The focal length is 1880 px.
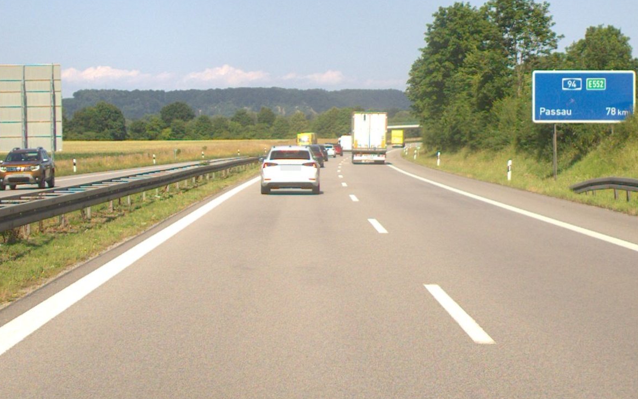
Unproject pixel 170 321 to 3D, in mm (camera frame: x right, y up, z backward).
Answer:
(-1241, -1015, -15779)

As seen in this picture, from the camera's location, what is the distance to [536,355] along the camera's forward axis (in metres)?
13.4

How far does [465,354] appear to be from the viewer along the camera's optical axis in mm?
13494

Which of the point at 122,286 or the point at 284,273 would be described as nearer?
the point at 122,286

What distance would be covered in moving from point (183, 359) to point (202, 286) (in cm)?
639

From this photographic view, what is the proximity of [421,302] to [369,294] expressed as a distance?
3.04 ft

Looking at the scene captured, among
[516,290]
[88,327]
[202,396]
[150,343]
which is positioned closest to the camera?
[202,396]

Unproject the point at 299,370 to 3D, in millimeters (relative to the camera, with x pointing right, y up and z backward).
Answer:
(-125, -1121, -12424)

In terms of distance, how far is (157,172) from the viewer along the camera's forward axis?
47.9 m

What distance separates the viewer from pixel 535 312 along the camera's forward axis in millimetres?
16830

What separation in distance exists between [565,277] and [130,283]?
498 cm

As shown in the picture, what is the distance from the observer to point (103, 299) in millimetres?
17780

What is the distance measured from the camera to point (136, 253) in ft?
81.8

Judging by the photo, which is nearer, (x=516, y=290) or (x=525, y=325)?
(x=525, y=325)

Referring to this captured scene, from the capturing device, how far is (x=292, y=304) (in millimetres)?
17459

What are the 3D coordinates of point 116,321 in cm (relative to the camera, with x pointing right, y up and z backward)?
(-170, -102, -1581)

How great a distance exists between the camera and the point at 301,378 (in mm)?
12053

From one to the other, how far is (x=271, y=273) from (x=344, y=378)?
369 inches

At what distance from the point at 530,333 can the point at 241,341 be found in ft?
7.74

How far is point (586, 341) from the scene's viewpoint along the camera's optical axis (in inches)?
569

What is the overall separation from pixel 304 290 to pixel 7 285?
9.78 feet

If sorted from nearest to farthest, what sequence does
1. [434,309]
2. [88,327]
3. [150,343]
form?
[150,343], [88,327], [434,309]

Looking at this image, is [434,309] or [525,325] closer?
[525,325]
